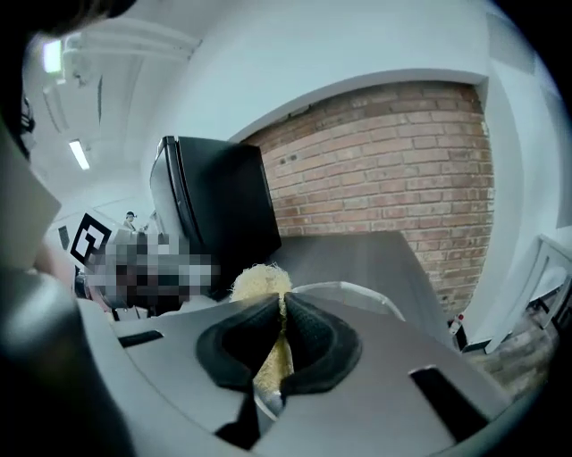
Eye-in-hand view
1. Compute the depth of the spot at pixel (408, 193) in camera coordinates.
approximately 47.2 cm
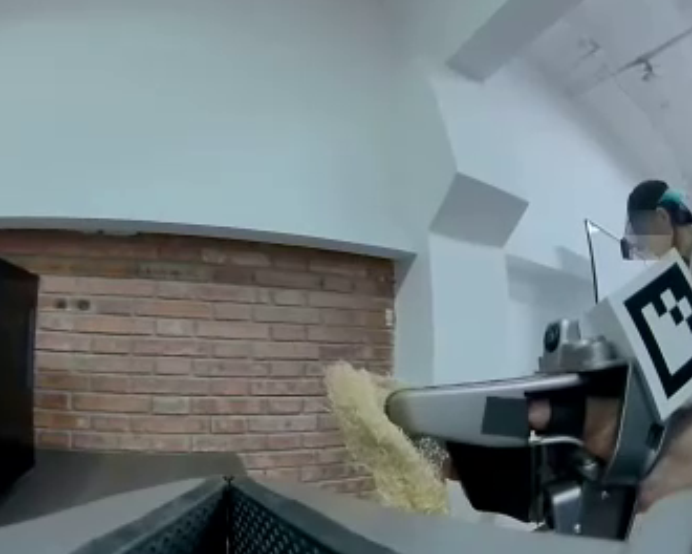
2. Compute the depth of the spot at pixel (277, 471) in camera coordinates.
approximately 88.7 cm
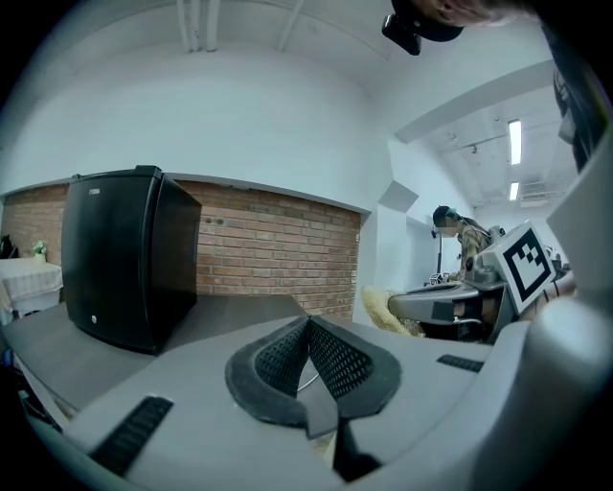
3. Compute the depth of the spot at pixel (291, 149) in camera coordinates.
approximately 83.0 cm
